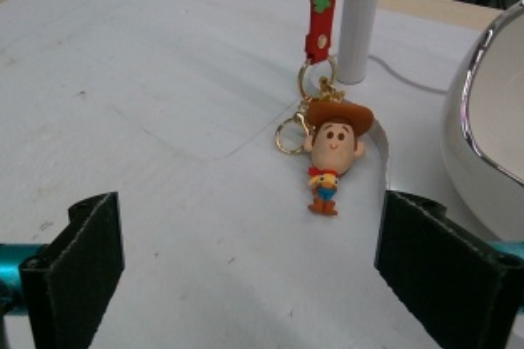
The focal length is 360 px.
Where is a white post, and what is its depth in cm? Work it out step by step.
Location: (356, 64)
Edges: (339, 40), (369, 43)
Size in pixels = √((369 − 339)² + (43 − 40)²) = 30 px
Physical size ≈ 1.9 cm
Depth = focal length × physical size ÷ size in pixels = 360 × 1.9 ÷ 30 = 22.8 cm
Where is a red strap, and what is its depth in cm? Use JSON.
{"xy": [316, 50], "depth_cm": 21.4}
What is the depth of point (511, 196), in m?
0.13
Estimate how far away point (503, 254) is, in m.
0.07
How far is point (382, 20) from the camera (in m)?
0.32
